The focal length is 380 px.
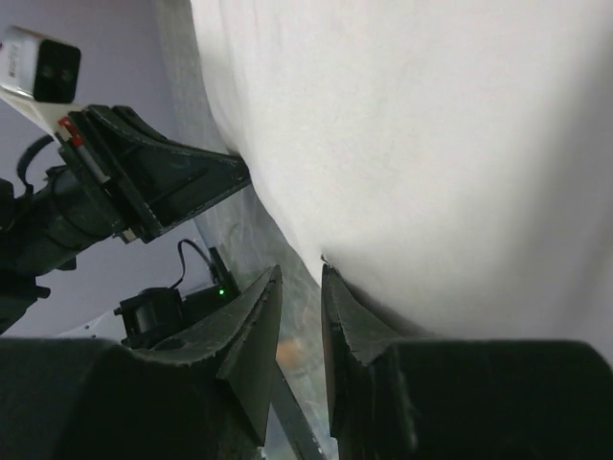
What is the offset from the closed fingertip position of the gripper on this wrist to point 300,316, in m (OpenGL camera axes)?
(-0.006, -0.052, -0.150)

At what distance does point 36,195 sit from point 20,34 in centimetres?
11.2

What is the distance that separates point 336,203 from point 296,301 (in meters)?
0.170

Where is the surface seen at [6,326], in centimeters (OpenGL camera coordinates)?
(-26.5, -8.4, -32.0)

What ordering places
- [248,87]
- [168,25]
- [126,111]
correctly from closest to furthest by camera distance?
[248,87]
[126,111]
[168,25]

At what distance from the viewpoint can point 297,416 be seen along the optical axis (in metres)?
0.406

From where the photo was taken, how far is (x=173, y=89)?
0.562 meters

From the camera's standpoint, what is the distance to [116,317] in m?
0.495

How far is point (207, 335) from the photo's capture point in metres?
0.080

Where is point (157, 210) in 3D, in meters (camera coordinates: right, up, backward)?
(-0.115, 0.013, -0.274)

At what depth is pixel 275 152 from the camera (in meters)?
0.182

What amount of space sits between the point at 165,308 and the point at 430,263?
1.569 ft

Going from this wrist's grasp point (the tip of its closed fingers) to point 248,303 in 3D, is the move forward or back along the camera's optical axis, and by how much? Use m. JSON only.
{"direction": "back", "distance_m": 0.046}

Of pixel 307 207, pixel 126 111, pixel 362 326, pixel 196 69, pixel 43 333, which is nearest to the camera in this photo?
pixel 362 326

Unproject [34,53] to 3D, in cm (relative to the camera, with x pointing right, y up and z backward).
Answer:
(-18.4, 11.6, -24.6)

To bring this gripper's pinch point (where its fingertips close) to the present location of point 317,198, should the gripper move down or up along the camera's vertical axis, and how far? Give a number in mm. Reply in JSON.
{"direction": "up", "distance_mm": 31}

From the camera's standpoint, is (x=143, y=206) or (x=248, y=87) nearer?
(x=248, y=87)

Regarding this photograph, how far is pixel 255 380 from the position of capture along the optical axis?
0.333 feet

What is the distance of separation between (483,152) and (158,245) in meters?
0.804

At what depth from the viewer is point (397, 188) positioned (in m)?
0.106

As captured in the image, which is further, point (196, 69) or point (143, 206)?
point (196, 69)

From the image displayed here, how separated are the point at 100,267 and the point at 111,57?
1.329 feet

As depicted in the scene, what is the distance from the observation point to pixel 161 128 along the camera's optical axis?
663 mm

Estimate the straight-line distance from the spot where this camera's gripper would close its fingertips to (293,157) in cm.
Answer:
5.2

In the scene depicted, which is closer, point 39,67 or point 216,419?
point 216,419

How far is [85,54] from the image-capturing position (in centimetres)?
55.5
